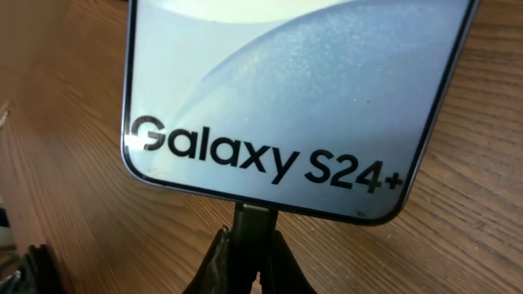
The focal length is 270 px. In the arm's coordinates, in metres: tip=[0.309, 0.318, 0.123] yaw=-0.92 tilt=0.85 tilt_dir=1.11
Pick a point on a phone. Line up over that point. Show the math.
Phone: at (283, 91)
Spot straight below the gripper: (335, 236)
Error right in the image ≈ 0.026 m (measured in the arm's xy plane; from this camera angle, the point appears left of the landing spot)
Error up in the image ≈ 0.037 m
Image right, in the arm's axes = (cos(yaw), sin(yaw)) = (cos(-0.92), sin(-0.92)) = (0.606, -0.796)
Image up, in the arm's axes = (-sin(yaw), cos(yaw)) = (0.796, 0.606)
Move = error right · image right + error up · image up = 0.026 · (0.606, -0.796) + 0.037 · (0.796, 0.606) = (0.045, 0.002) m
Goal = tip + move = (0.309, 0.318) + (0.045, 0.002) = (0.354, 0.320) m
Length of the move = √(0.045² + 0.002²) = 0.045 m
Lined up already (within 0.02 m)? 0.045 ≥ 0.02, so no
